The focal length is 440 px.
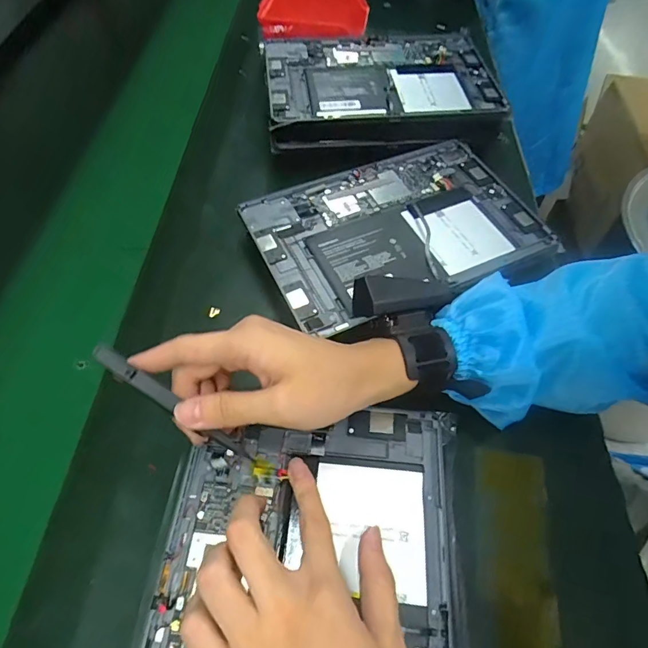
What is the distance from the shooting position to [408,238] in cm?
40.1

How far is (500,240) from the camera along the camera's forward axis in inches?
15.76

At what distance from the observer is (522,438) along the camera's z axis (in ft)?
1.08

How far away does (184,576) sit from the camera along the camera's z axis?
0.25 meters

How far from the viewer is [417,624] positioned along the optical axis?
0.794 ft

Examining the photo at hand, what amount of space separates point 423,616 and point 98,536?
0.692 feet

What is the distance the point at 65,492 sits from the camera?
0.31 m

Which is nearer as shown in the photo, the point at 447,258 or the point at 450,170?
the point at 447,258

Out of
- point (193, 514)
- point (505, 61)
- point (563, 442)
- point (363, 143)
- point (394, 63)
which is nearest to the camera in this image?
point (193, 514)

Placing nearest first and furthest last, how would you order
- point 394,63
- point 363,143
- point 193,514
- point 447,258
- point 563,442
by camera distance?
point 193,514 → point 563,442 → point 447,258 → point 363,143 → point 394,63

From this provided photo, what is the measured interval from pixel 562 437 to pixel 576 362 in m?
0.07

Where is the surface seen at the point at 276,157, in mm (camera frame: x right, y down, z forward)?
(-53, -183, 480)

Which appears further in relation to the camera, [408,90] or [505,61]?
[505,61]

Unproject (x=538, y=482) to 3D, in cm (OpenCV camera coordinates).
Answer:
(15.8, 11.6, 32.0)

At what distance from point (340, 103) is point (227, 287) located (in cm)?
23.8

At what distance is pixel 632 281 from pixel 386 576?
0.27 meters

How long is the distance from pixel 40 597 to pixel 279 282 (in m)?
0.27

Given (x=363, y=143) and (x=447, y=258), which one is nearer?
(x=447, y=258)

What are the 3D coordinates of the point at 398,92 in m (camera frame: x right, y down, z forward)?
(0.083, -0.258, 0.485)

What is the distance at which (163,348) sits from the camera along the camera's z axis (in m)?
0.26

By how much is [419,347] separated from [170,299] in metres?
0.23

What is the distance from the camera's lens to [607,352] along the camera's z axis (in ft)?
0.99

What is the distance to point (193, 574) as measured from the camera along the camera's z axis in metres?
0.25
